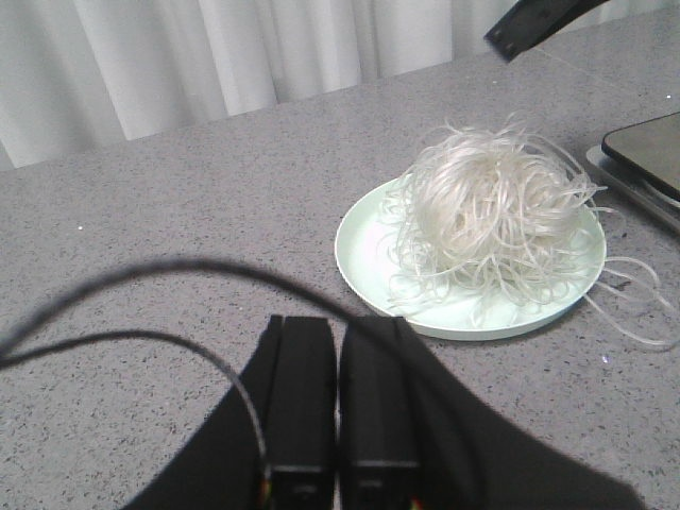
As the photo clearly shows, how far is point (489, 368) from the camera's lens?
0.302m

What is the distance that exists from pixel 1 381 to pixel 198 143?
1.071ft

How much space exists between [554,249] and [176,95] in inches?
19.52

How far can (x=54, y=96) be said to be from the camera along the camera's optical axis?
61.3 centimetres

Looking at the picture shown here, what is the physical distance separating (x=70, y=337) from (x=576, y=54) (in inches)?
24.66

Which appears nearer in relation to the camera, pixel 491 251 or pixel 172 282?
pixel 491 251

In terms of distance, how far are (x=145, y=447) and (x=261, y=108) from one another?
453 mm

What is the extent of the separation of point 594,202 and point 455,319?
0.164 metres

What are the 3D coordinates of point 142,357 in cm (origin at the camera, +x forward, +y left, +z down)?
(34.8, 13.1, 8.4)

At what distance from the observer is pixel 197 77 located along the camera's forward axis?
0.643 meters

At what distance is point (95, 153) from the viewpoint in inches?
24.27

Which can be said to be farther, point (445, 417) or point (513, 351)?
point (513, 351)

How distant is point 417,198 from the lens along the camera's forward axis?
0.343 meters

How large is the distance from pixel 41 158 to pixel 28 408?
38.8 centimetres

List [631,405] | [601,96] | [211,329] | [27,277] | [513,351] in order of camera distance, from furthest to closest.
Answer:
[601,96], [27,277], [211,329], [513,351], [631,405]

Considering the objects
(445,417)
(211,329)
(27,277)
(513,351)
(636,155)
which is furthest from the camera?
(27,277)

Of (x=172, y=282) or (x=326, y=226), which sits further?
(x=326, y=226)

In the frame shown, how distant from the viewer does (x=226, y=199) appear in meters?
0.492

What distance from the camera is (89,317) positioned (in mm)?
387

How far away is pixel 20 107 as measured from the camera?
59.0 centimetres

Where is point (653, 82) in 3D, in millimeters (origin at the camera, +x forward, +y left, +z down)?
(557, -332, -158)

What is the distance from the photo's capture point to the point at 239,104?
64.6cm

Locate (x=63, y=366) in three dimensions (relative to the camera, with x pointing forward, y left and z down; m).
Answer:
(0.352, 0.186, 0.090)
